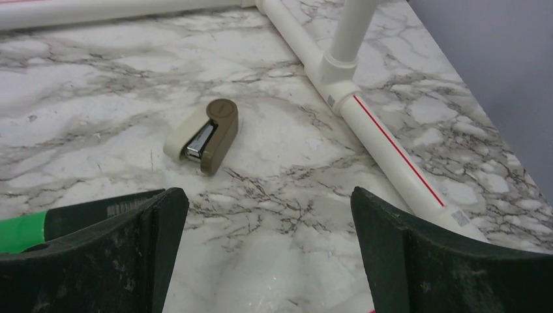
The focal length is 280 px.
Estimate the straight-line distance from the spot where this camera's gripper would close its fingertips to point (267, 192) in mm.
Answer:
77

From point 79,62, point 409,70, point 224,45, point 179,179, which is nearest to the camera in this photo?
point 179,179

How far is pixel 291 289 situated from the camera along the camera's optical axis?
0.186 metres

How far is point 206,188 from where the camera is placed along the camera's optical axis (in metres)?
0.220

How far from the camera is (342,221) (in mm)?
220

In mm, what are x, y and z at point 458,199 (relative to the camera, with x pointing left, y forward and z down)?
(-159, 246, 36)

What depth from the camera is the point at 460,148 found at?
0.927ft

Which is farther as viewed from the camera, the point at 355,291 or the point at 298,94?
the point at 298,94

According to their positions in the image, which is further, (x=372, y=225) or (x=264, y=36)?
(x=264, y=36)

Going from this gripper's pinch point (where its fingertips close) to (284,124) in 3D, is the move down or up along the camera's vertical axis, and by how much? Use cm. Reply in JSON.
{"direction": "up", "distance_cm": 5.1}

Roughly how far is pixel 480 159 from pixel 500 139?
47 millimetres

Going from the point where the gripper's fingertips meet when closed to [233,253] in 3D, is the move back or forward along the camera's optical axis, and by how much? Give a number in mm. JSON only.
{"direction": "forward", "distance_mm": 46}

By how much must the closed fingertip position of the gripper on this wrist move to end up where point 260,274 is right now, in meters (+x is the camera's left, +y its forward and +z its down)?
(0.007, 0.040, 0.059)

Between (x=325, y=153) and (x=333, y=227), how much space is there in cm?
7.0

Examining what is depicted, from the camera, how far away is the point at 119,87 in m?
0.270

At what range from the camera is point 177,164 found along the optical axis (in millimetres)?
229

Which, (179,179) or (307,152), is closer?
(179,179)

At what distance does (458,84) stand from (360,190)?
29.4 cm

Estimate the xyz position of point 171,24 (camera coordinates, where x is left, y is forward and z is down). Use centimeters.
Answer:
(12.9, 33.8, -16.1)

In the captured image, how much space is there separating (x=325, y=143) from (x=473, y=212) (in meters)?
0.139

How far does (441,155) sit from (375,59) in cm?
14.9

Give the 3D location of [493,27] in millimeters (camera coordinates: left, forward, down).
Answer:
(-269, 349, -163)

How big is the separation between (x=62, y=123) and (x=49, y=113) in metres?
0.018

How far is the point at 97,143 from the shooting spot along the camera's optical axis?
0.756 feet

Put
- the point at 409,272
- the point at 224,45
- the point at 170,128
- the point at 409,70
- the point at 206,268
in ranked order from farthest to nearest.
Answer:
the point at 409,70
the point at 224,45
the point at 170,128
the point at 206,268
the point at 409,272

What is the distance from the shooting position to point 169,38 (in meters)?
0.323

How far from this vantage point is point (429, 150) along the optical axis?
27.5 cm
